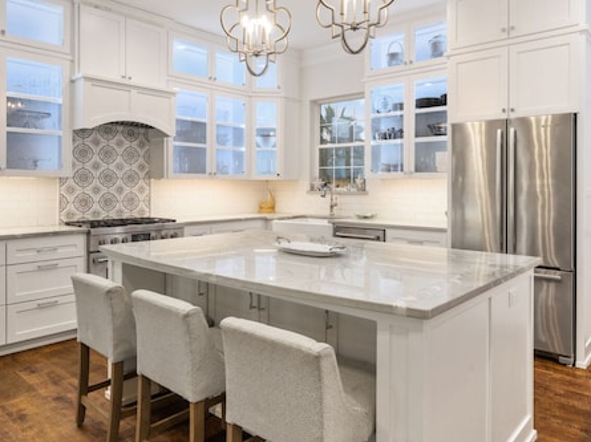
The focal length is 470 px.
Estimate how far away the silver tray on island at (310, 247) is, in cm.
250.5
